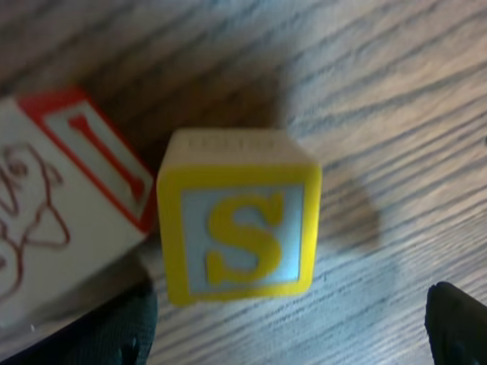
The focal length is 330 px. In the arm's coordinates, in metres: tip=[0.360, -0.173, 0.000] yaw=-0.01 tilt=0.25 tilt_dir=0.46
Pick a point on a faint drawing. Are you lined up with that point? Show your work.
Faint drawing: pixel (12, 222)
Going straight down, the gripper lands at: (276, 278)
Offset right in the image ≈ -0.050 m
Offset up in the image ≈ 0.039 m
Image right, in the arm's axes = (cos(yaw), sin(yaw)) = (cos(-0.01), sin(-0.01)) = (1.000, -0.010)
Image up, in the arm's axes = (-sin(yaw), cos(yaw)) = (0.010, 1.000)
Move = offset right × image right + offset up × image up = -0.050 × (1.000, -0.010) + 0.039 × (0.010, 1.000) = (-0.050, 0.040) m
New position = tip + move = (0.360, -0.173) + (-0.050, 0.040) = (0.310, -0.133) m
Distance to move = √((-0.050)² + 0.040²) = 0.064 m
Lined up (within 0.02 m)? 0.064 ≥ 0.02, so no
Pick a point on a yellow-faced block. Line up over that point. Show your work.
Yellow-faced block: pixel (239, 177)
Going straight down, the gripper lands at: (276, 278)
Offset right in the image ≈ -0.013 m
Offset up in the image ≈ 0.044 m
Image right, in the arm's axes = (cos(yaw), sin(yaw)) = (cos(-0.01), sin(-0.01)) = (1.000, -0.010)
Image up, in the arm's axes = (-sin(yaw), cos(yaw)) = (0.010, 1.000)
Move = offset right × image right + offset up × image up = -0.013 × (1.000, -0.010) + 0.044 × (0.010, 1.000) = (-0.013, 0.044) m
New position = tip + move = (0.360, -0.173) + (-0.013, 0.044) = (0.347, -0.129) m
Distance to move = √((-0.013)² + 0.044²) = 0.046 m
Lined up already (within 0.02 m)? 0.046 ≥ 0.02, so no
